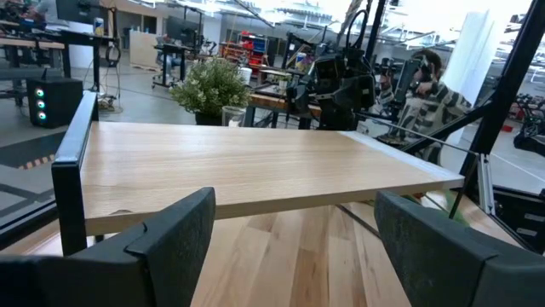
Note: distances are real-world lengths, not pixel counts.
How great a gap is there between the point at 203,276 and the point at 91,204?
6.61 inches

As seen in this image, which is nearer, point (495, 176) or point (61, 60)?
point (495, 176)

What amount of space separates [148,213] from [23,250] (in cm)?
23.2

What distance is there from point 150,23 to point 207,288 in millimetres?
4867

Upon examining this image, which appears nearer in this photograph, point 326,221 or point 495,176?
point 326,221

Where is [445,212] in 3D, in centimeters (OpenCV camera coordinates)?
(34.4, 11.4, 54.8)

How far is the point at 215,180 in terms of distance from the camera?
234 millimetres

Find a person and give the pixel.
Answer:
[430, 95]

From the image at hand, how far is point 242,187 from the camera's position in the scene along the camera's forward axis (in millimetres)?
231

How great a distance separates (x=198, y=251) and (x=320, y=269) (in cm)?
28.7

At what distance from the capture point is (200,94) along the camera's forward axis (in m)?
0.638

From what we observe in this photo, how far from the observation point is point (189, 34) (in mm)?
3987

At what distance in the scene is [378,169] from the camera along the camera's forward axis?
33.7 cm

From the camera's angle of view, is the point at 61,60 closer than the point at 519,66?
No

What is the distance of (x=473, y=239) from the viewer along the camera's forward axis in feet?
0.221

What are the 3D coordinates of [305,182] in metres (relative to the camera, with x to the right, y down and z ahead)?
(0.030, 0.025, 0.264)

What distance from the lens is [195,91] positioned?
63.8cm

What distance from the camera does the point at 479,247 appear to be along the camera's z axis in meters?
0.064
